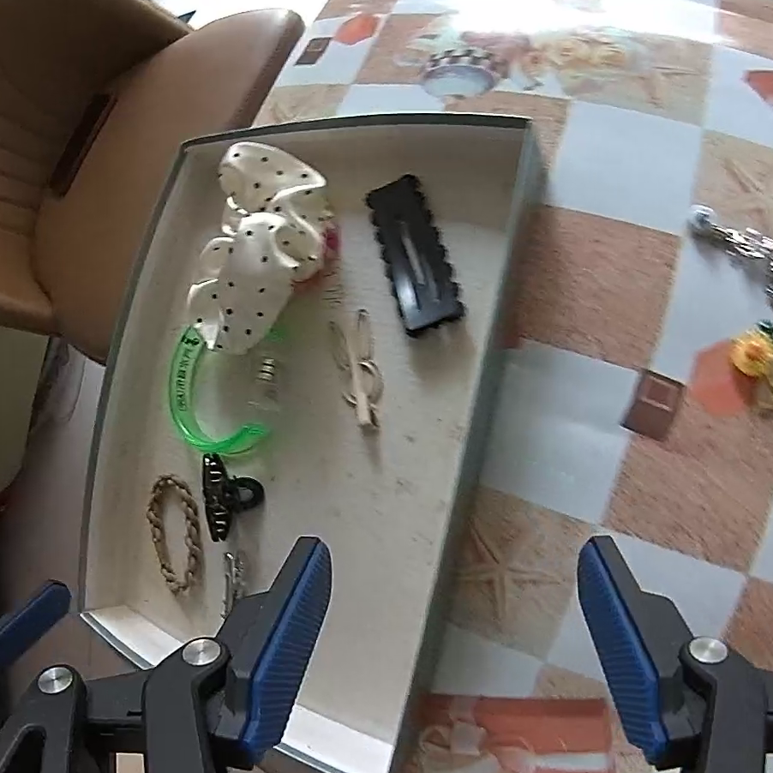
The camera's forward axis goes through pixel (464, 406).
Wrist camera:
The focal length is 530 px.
**Question:** Relative to the camera, what is the 3D location of the small yellow flower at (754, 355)? Give three values in cm along the axes x right, y down, z forward.
**Answer:** (12.1, -2.5, 18.6)

